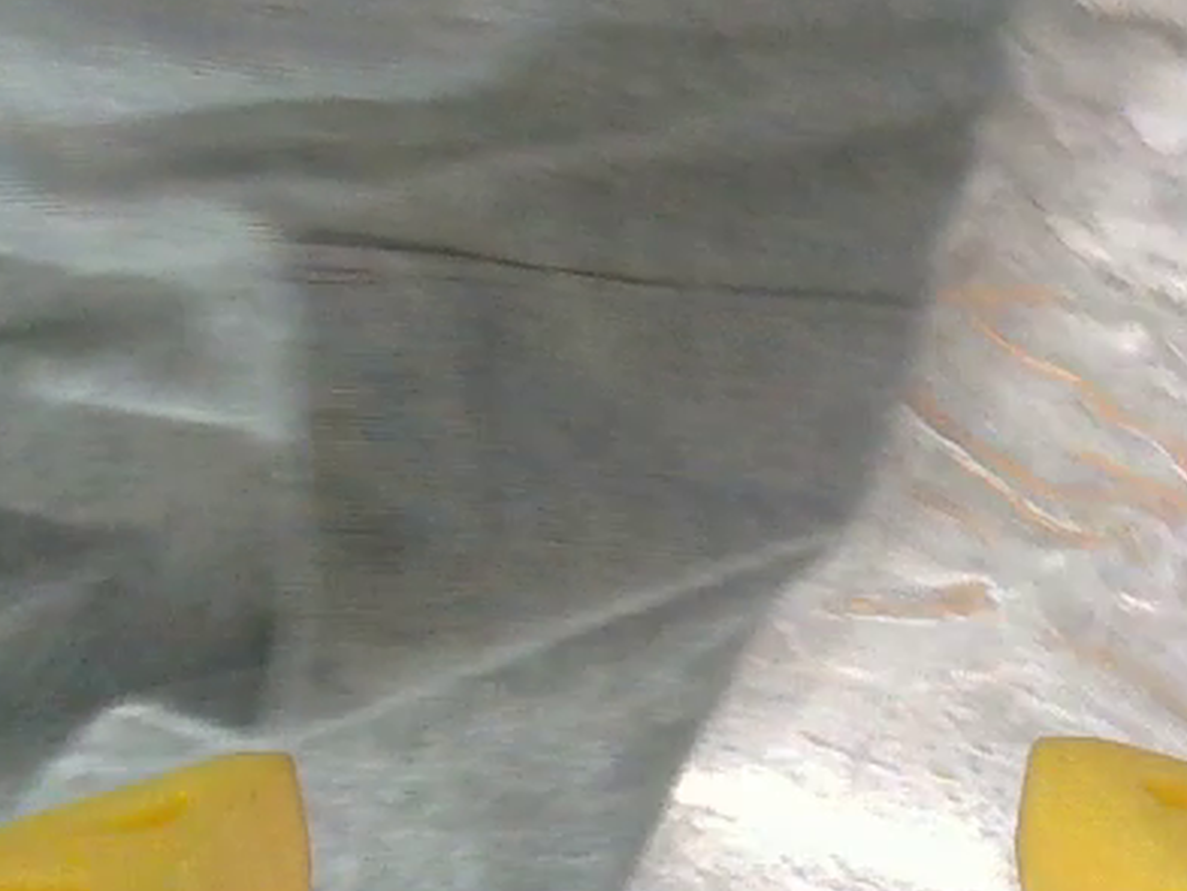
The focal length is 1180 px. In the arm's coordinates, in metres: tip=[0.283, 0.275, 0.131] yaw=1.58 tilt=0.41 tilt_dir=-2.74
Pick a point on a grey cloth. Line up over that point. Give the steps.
Grey cloth: pixel (321, 158)
Where the gripper would land: (742, 589)
Offset right in the image ≈ -0.044 m
Offset up in the image ≈ 0.056 m
Image right, in the arm's axes = (cos(yaw), sin(yaw)) = (cos(1.58), sin(1.58)) = (-0.009, 1.000)
Image up, in the arm's axes = (-sin(yaw), cos(yaw)) = (-1.000, -0.009)
Move = offset right * image right + offset up * image up = -0.044 * (-0.009, 1.000) + 0.056 * (-1.000, -0.009) = (-0.056, -0.045) m
Goal = tip + move = (0.283, 0.275) + (-0.056, -0.045) = (0.227, 0.230) m
Length of the move = sqrt((-0.056)^2 + (-0.045)^2) = 0.072 m
Lined up before the move (within 0.02 m)? 0.072 >= 0.02, so no
